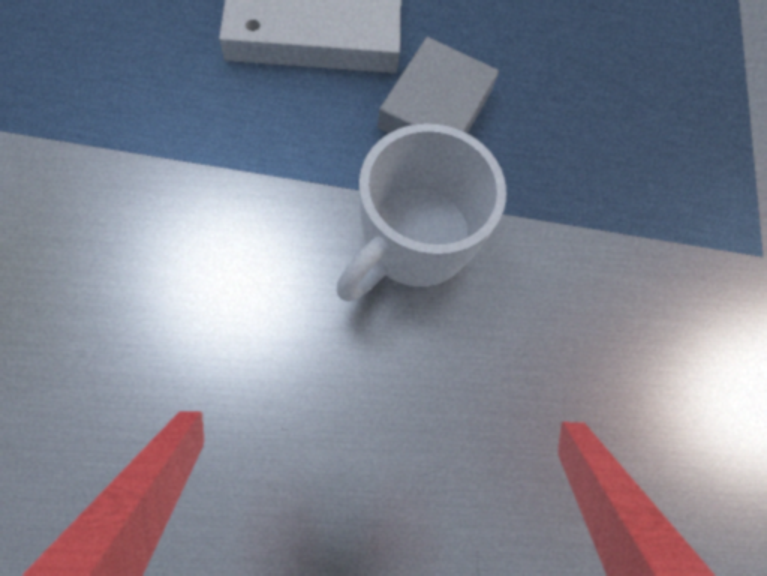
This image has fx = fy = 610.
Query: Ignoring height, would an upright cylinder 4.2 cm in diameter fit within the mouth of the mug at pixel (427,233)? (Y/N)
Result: Y
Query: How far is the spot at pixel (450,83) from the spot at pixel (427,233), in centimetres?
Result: 9.9 cm
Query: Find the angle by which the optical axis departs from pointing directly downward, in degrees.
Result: 21 degrees
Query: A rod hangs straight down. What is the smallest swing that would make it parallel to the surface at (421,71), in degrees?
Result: 90 degrees
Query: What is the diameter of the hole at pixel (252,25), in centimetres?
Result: 1.0 cm
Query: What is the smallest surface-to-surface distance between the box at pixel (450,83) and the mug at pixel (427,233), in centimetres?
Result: 2.1 cm
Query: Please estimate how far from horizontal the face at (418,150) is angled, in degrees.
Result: 87 degrees
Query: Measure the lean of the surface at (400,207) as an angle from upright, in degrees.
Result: 90 degrees
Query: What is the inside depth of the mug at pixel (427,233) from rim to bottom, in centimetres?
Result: 5.1 cm
